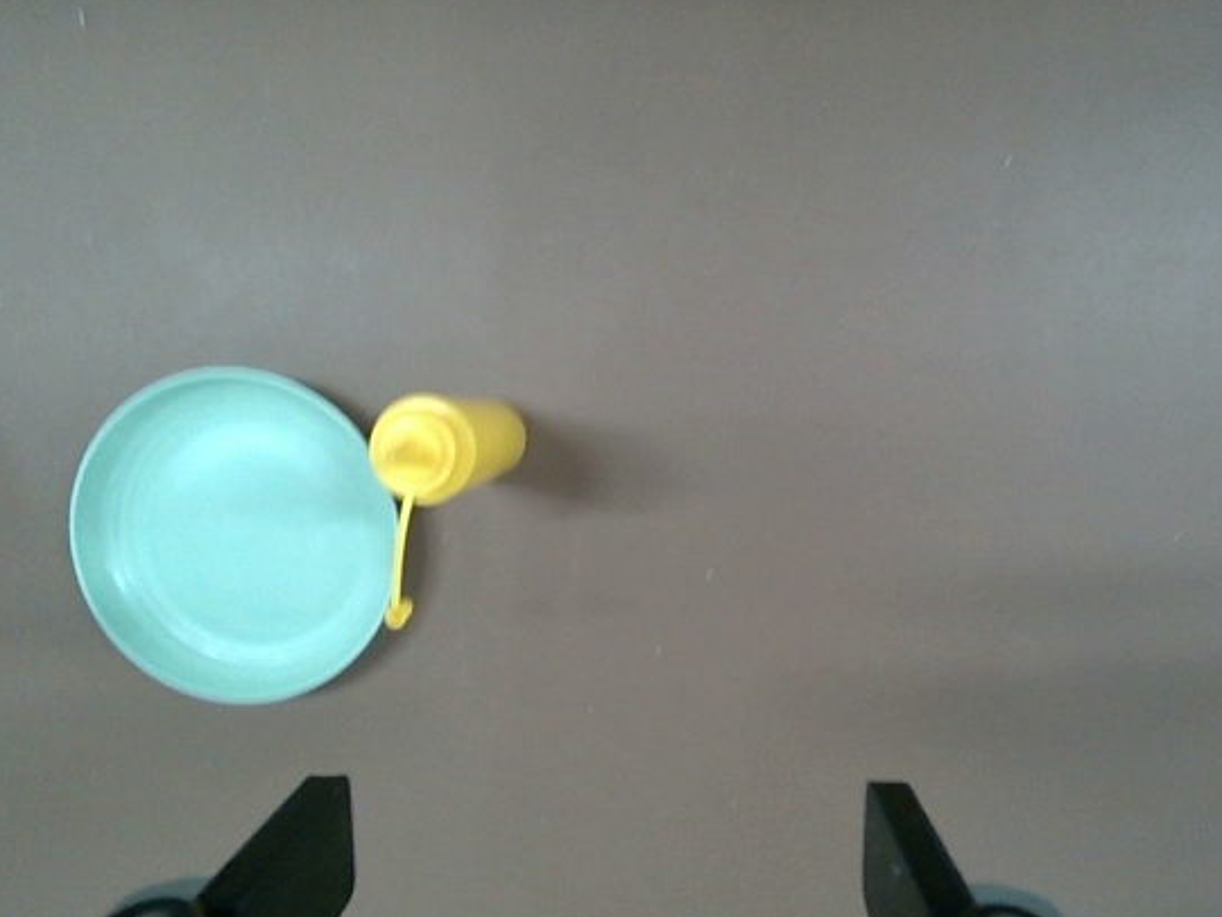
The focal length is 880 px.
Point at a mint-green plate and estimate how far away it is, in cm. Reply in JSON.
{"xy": [231, 517], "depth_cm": 53.3}
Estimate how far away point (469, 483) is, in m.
0.408
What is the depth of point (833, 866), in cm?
55.2
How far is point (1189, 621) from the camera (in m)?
0.527
